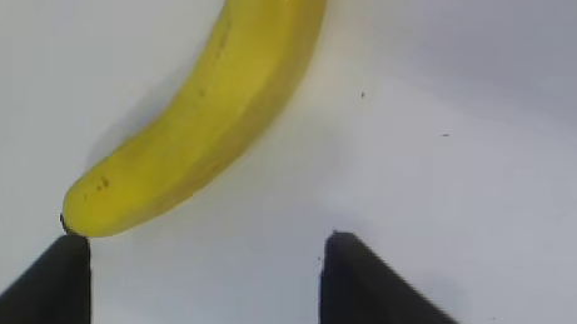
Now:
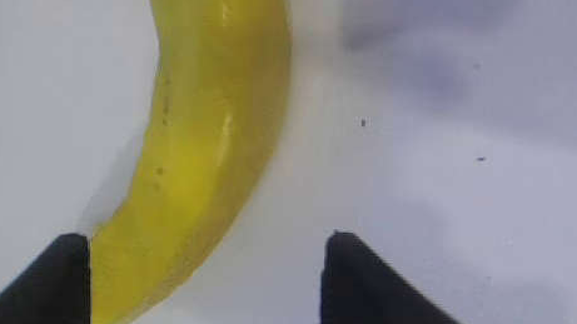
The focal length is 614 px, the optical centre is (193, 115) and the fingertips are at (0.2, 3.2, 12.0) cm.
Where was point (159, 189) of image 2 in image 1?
[197, 108]
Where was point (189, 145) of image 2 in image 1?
[232, 77]
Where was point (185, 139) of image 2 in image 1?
[231, 71]
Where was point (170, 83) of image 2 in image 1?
[231, 25]
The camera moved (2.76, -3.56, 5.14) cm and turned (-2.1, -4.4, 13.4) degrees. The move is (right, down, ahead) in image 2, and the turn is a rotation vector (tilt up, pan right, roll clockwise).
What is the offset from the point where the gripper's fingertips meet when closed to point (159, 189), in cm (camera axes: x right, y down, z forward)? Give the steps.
In image 1: (197, 108)
Lens distortion: small
Without the rotation = (197, 108) rotated by (2.1, 4.4, -13.4) degrees = (240, 79)
Disparity in y = 79 - 189 = -110 px
Pixels from centre = 79 - 115 = -36 px
Depth = (focal length * move down - pixels from centre * move ahead) / disparity = (614 * (-3.56) - (-36) * 5.14) / (-110) = (-2185.84 - (-185.04)) / (-110) = -2000.8 / (-110) = 18.2 cm
Right of the camera = (x - centre x) * depth / focal length = (159 - 193) * 18.2 / 614 = -1.0 cm
Down from the camera = (y - centre y) * depth / focal length = (189 - 115) * 18.2 / 614 = 2.2 cm
From the fingertips = (right, down, depth) - fingertips = (-1.0, 2.2, 18.2) - (0.2, 3.2, 12.0) = (-1.2, -1.0, 6.2) cm
Between the fingers? no
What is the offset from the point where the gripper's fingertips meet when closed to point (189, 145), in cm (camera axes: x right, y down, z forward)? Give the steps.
In image 1: (232, 77)
Lens distortion: small
Without the rotation = (232, 77) rotated by (2.1, 4.4, -13.4) degrees = (267, 41)
Disparity in y = 41 - 145 = -104 px
Pixels from centre = 41 - 115 = -74 px
Depth = (focal length * move down - pixels from centre * move ahead) / disparity = (614 * (-3.56) - (-74) * 5.14) / (-104) = (-2185.84 - (-380.36)) / (-104) = -1805.48 / (-104) = 17.4 cm
Right of the camera = (x - centre x) * depth / focal length = (189 - 193) * 17.4 / 614 = -0.1 cm
Down from the camera = (y - centre y) * depth / focal length = (145 - 115) * 17.4 / 614 = 0.9 cm
From the fingertips = (right, down, depth) - fingertips = (-0.1, 0.9, 17.4) - (0.2, 3.2, 12.0) = (-0.3, -2.3, 5.4) cm
Between the fingers? no
